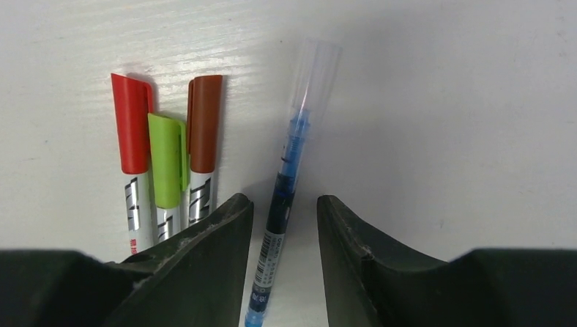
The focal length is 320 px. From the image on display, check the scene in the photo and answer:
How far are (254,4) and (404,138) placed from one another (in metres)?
0.089

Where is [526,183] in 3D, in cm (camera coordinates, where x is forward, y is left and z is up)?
(15.5, -11.8, -1.0)

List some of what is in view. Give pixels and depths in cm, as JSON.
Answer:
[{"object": "blue pen", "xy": [288, 177], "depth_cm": 14.3}, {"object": "adjacent brown-capped pen", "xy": [203, 122], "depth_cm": 13.3}]

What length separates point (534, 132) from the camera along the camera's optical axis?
0.486 feet

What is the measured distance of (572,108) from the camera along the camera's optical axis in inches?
5.74

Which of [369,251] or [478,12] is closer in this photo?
[369,251]

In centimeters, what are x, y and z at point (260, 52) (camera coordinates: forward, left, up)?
(13.5, 1.2, 4.7)

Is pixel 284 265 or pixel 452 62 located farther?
pixel 284 265

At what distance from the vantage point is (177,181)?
14.2 cm

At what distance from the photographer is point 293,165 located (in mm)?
144

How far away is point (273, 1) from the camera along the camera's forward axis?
0.130m

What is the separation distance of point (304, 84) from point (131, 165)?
83 millimetres

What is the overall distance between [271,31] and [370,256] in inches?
3.95

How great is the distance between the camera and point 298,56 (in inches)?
5.34

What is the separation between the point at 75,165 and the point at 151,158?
37 mm

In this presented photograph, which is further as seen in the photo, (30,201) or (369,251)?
(30,201)

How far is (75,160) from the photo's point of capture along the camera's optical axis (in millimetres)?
144

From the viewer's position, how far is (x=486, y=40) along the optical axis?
13.6 cm
